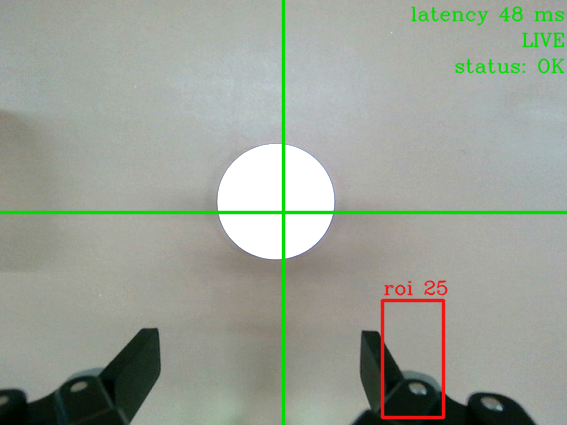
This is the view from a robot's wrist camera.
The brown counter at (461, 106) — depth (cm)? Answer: 54.6
